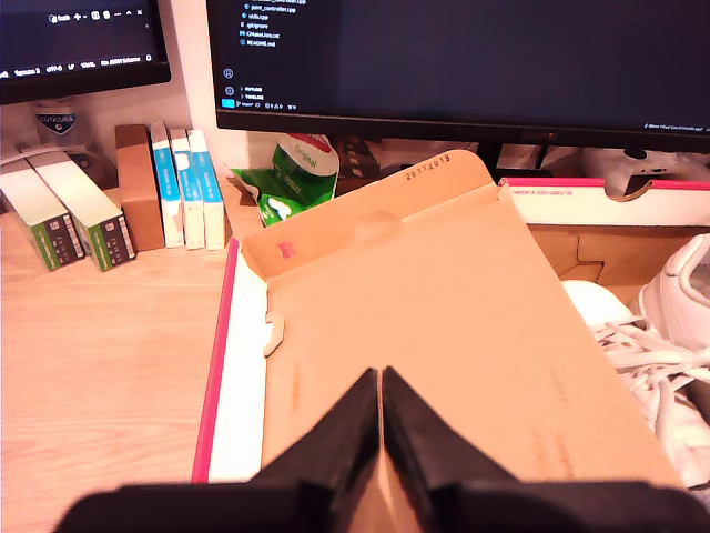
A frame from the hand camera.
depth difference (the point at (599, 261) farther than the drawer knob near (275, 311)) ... not in frame
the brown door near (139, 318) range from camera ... brown door not found
